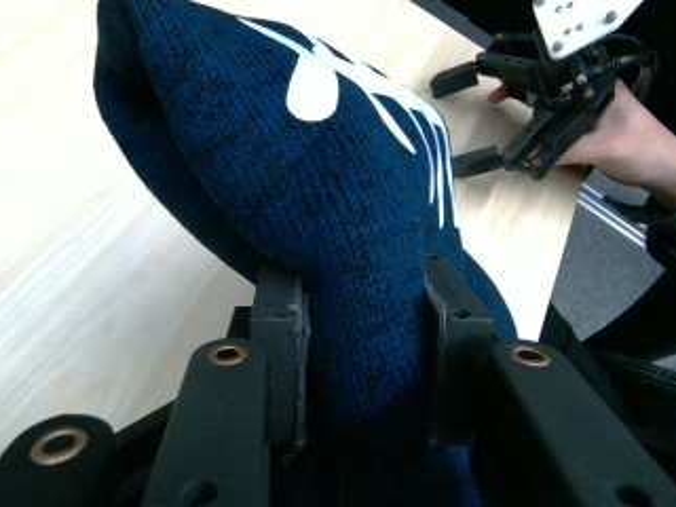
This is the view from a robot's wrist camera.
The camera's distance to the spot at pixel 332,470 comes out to nine centimetres.
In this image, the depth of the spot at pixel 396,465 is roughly nine centimetres.
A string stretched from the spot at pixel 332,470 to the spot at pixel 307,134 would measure seven centimetres.
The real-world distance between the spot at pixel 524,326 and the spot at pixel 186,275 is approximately twenty-five centimetres.
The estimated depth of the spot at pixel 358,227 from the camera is nine centimetres.
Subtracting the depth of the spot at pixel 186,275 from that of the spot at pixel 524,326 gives seven centimetres.
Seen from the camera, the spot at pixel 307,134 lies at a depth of nine centimetres.
